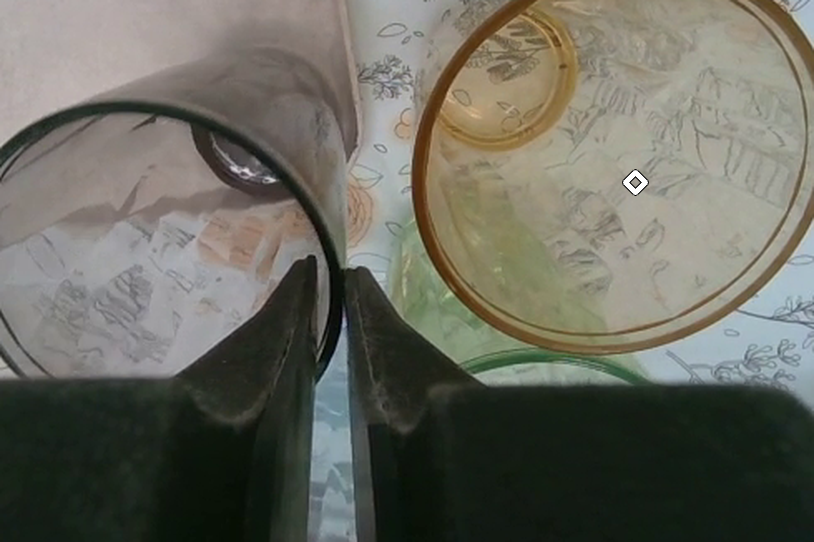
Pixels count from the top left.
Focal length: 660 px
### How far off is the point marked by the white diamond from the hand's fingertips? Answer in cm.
18.2 centimeters

